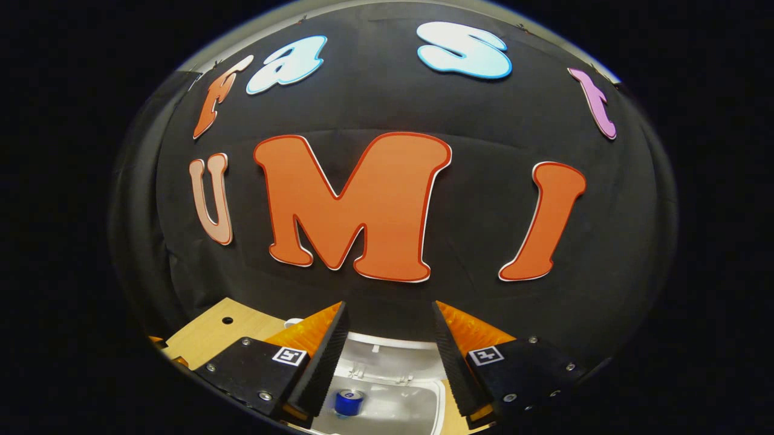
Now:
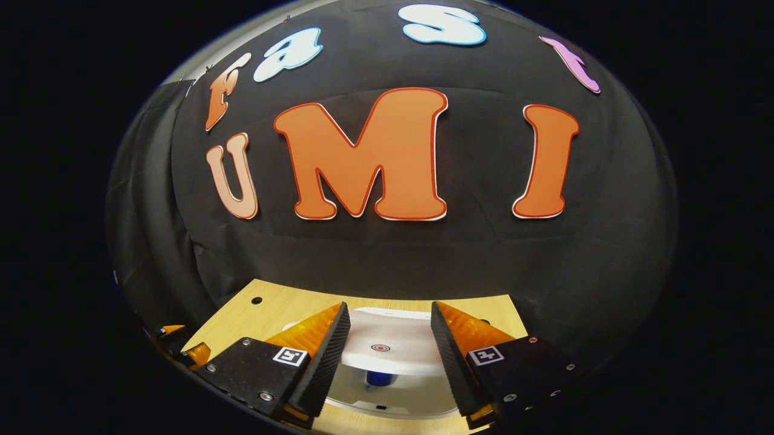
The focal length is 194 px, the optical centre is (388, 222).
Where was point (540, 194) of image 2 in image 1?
[529, 260]
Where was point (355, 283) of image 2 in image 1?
hidden
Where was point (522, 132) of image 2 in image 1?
[526, 194]
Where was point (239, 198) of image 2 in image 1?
[215, 222]
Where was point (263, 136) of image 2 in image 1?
[243, 162]
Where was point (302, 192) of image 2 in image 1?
[277, 235]
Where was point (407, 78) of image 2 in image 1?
[411, 120]
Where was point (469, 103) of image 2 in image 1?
[475, 157]
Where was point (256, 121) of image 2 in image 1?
[239, 143]
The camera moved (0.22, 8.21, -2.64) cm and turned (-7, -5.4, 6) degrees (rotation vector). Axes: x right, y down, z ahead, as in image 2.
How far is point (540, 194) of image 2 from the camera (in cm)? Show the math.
Same point in image 1: (529, 260)
Lens distortion: too large to triangulate
Depth ≈ 31.9 cm
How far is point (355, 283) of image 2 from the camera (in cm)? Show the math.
Same point in image 1: hidden, so can't triangulate
Depth ≈ 54.8 cm
